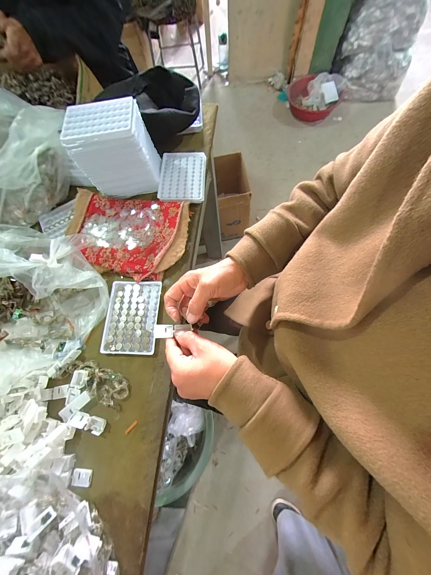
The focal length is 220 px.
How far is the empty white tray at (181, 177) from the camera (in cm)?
46.7
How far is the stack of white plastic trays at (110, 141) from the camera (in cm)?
42.4
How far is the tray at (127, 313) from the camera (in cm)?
38.2
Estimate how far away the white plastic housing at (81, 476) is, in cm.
31.0
